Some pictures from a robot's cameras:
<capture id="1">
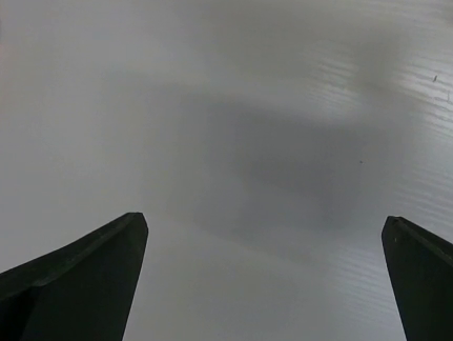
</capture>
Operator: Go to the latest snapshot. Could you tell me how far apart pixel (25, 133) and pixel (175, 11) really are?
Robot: ~0.149 metres.
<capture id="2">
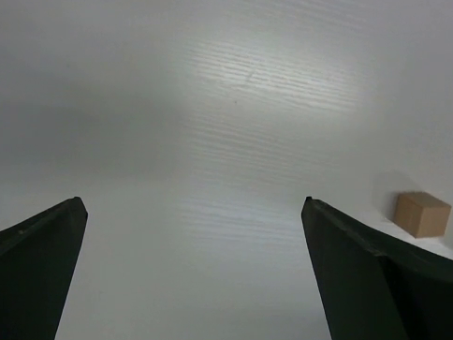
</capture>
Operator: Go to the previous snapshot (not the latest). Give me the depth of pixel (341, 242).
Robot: ~0.259 metres.
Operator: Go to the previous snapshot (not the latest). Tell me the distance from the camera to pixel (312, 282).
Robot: ~0.271 metres.
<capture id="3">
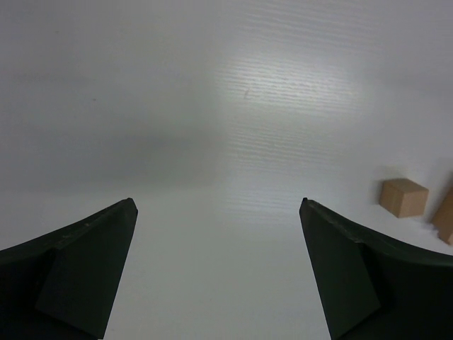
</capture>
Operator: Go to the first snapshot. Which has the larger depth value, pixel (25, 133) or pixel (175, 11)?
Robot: Pixel (25, 133).
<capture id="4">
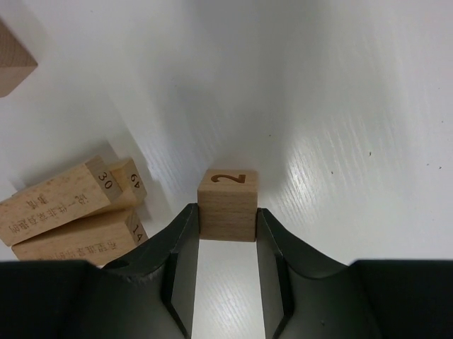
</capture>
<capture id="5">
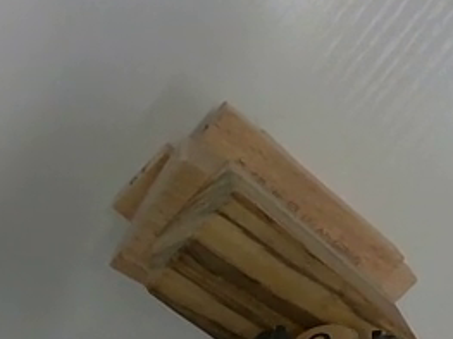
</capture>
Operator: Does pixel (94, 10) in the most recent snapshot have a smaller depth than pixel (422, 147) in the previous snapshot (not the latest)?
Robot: No.
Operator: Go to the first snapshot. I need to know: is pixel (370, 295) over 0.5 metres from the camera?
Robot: No.
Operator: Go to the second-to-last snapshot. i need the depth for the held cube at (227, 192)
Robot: ~0.135 metres.
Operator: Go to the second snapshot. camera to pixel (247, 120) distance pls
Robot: ~0.278 metres.
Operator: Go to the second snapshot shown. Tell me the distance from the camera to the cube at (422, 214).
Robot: ~0.315 metres.
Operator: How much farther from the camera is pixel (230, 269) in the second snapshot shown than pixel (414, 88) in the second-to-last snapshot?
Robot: 0.182 metres.
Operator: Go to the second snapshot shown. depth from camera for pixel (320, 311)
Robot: ~0.364 metres.
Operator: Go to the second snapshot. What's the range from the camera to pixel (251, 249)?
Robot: ~0.320 metres.
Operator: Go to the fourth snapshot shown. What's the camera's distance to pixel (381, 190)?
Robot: ~0.161 metres.
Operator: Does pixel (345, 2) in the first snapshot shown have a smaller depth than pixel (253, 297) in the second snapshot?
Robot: Yes.
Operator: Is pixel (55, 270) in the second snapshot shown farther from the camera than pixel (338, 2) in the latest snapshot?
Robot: No.
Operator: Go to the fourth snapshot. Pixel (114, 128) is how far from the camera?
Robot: ~0.158 metres.
